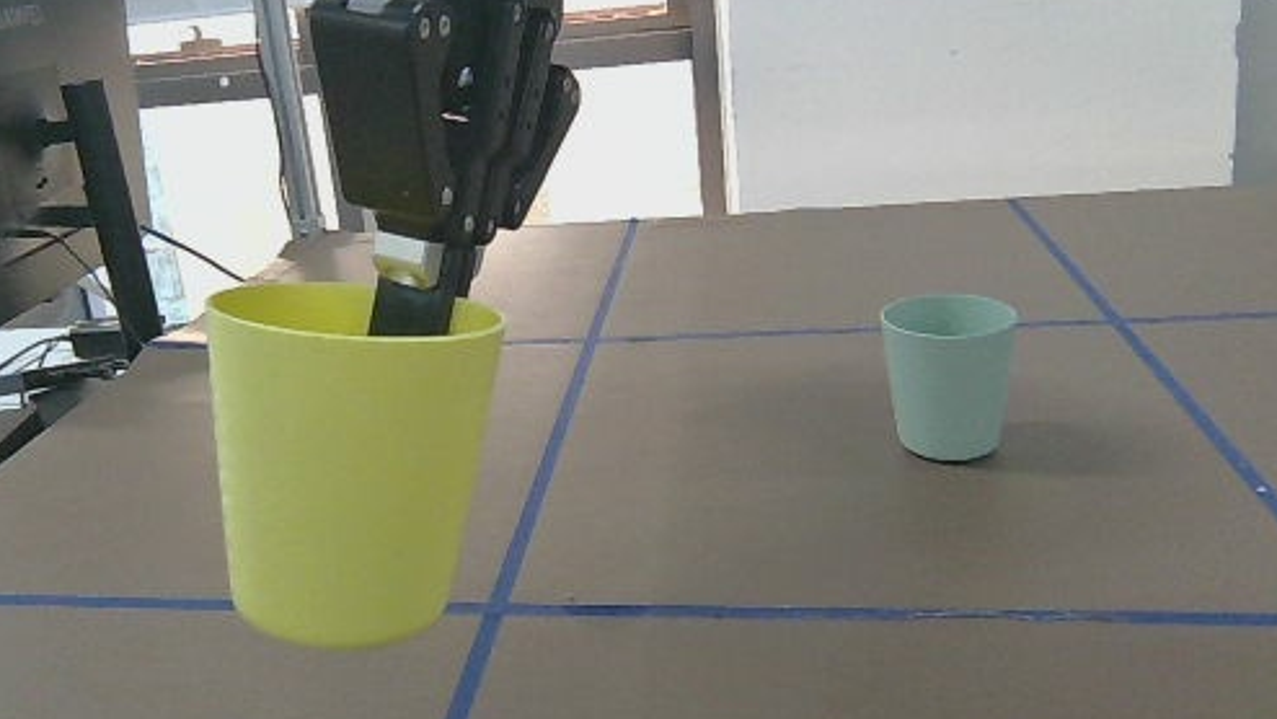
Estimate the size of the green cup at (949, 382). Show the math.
Real size ≈ 10.4 cm
Endpoints: (949, 296), (949, 461)
Size in pixels = 461 - 296 = 165 px
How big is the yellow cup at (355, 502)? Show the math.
Real size ≈ 11.0 cm
Endpoints: (355, 285), (355, 645)
Size in pixels = 645 - 285 = 360 px
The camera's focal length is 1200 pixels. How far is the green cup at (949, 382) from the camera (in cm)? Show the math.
Depth = focal length × real size / size in pixels = 1200 × 10.4 / 165 = 75.6 cm
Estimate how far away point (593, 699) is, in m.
0.535
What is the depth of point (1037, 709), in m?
0.500
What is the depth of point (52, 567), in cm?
70.4
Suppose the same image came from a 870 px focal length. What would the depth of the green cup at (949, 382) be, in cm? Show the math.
Depth = focal length × real size / size in pixels = 870 × 10.4 / 165 = 54.8 cm
